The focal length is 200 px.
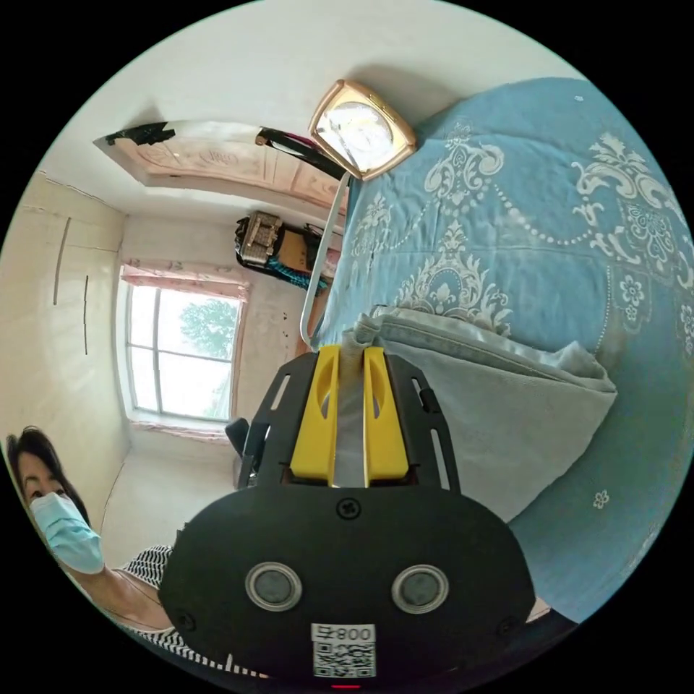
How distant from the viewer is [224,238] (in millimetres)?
2192

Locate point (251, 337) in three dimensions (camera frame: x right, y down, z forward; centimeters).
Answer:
(-149.5, -25.1, 285.5)

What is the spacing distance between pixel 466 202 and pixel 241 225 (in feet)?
7.31

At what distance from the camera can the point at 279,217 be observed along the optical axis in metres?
1.77

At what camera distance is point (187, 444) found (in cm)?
265.6

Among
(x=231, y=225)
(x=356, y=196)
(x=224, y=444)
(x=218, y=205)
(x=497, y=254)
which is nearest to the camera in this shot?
(x=497, y=254)

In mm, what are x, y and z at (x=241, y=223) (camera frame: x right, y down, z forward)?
(-1176, -1398, 1726)

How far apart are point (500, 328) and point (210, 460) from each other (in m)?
4.35

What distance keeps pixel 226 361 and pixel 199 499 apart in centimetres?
256.3

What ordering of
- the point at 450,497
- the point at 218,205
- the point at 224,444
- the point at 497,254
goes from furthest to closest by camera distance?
1. the point at 224,444
2. the point at 218,205
3. the point at 497,254
4. the point at 450,497

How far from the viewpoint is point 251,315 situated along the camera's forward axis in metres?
2.75

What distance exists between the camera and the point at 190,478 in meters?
2.57

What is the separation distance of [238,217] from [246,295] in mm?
1069

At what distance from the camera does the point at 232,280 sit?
240.0 centimetres

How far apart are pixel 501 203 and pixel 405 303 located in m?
0.31

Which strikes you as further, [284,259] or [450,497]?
[284,259]

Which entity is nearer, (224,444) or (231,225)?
(231,225)

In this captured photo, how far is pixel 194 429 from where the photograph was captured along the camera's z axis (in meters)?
2.75

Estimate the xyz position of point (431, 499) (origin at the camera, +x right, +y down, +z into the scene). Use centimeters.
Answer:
(2.3, 4.1, 4.6)

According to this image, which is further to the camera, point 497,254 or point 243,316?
point 243,316

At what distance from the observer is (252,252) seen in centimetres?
178.7

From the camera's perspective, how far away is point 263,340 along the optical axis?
2.95 m

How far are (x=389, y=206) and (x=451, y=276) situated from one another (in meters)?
0.41
